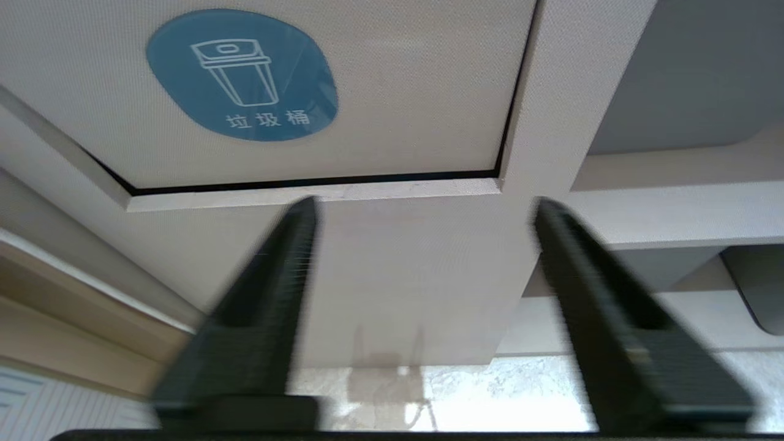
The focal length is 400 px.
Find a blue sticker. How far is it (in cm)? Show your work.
Location: (241, 69)
Opposite edges: (150, 65), (333, 84)
Size in the image = sqrt((333 - 150)^2 + (84 - 65)^2) = 184 px
Real size: about 9.3 cm
Distance from the camera = focal length * real size / size in the image = 400 * 9.3 / 184 = 20.2 cm
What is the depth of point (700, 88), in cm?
35.9
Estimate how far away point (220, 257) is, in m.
0.35
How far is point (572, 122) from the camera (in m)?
0.24
